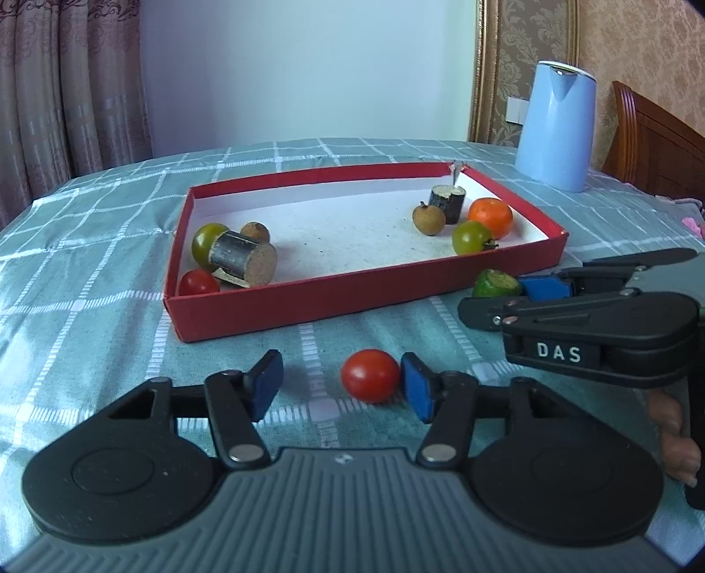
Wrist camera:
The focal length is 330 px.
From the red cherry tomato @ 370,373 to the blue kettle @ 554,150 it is 539mm.
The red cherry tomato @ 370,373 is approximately 26mm in width.
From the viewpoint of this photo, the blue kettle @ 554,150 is 450mm away.
